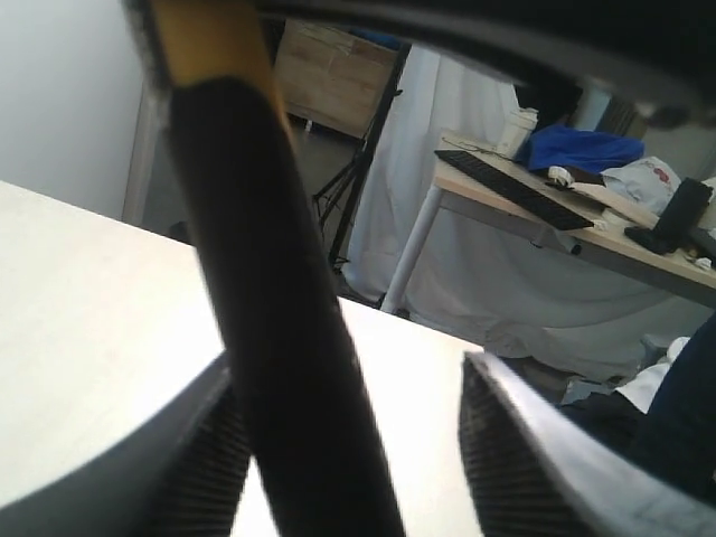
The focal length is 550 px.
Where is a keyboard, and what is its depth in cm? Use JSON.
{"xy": [563, 218], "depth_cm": 123.7}
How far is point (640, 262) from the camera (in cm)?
128.8
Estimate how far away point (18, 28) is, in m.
0.722
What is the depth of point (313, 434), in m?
0.073
